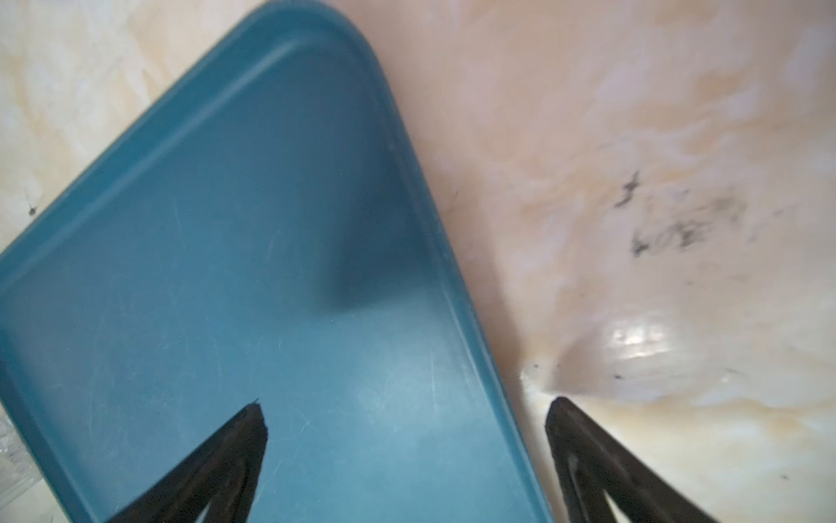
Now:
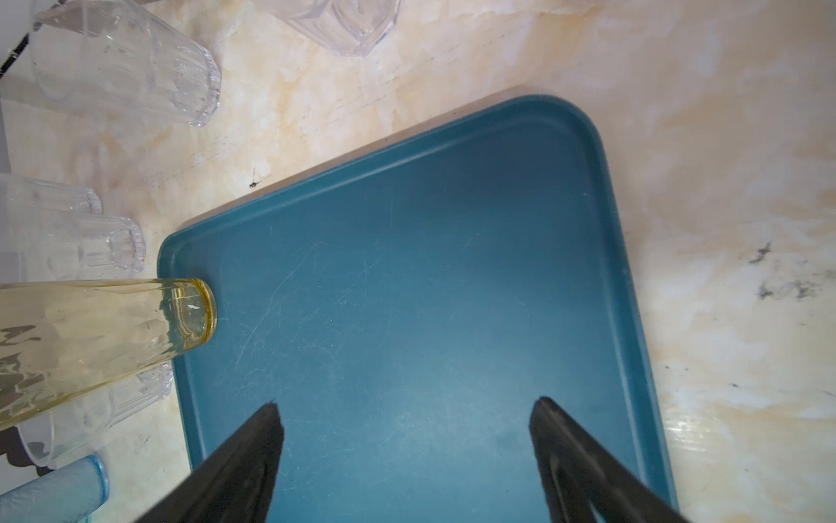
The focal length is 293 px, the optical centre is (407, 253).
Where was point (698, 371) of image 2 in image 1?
[573, 366]
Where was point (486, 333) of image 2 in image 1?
[324, 359]
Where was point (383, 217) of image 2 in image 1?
[172, 228]
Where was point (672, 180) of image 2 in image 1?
[499, 100]
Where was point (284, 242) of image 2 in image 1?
[83, 281]
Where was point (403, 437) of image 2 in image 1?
[274, 492]
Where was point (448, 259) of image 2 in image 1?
[257, 271]
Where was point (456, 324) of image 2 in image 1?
[289, 353]
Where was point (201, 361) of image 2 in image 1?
[58, 436]
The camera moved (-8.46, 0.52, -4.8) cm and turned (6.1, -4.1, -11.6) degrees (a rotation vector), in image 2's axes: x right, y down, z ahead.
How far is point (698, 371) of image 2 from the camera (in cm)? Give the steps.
Same point in image 1: (573, 366)
Lens distortion: small
Without the rotation = (573, 366) rotated by (-6.1, 4.1, 11.6) degrees = (580, 447)
Shift in x = 580 − 698 = -118 px
Pixels from centre = 580 − 407 = 173 px
Depth = (focal length × move right − pixels from centre × move ahead) / shift = (293 × (-8.46) − 173 × (-4.8)) / (-118) = (-2478.78 − (-830.4)) / (-118) = -1648.38 / (-118) = 14.0 cm
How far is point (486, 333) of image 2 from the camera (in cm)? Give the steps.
Same point in image 1: (324, 359)
Lens distortion: small
Without the rotation = (324, 359) rotated by (-6.1, 4.1, 11.6) degrees = (320, 375)
Shift in x = 320 − 486 = -166 px
Pixels from centre = 320 − 407 = -87 px
Depth = (focal length × move right − pixels from centre × move ahead) / shift = (293 × (-8.46) − (-87) × (-4.8)) / (-166) = (-2478.78 − 417.6) / (-166) = -2896.38 / (-166) = 17.4 cm
